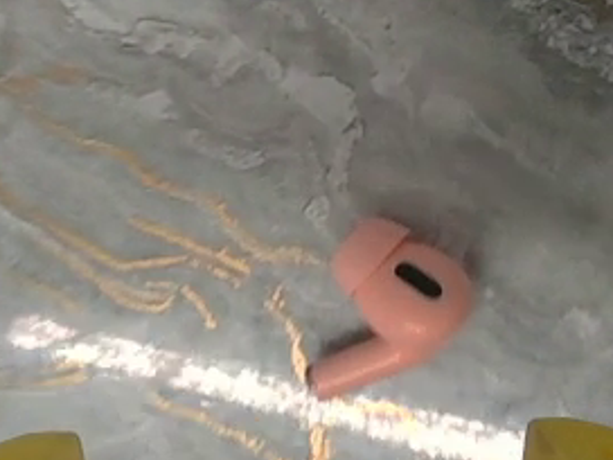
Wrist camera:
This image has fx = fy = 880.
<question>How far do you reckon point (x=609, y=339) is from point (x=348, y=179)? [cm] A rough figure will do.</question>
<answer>4 cm.</answer>
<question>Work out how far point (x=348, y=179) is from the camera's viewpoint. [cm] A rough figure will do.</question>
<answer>14 cm.</answer>
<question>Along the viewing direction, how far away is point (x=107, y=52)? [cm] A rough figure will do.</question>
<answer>14 cm.</answer>
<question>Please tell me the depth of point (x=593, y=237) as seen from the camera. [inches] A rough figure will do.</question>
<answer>5 in.</answer>
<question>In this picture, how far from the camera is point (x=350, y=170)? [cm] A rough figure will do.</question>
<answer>14 cm.</answer>
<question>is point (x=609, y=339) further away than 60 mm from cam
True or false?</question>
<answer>True.</answer>
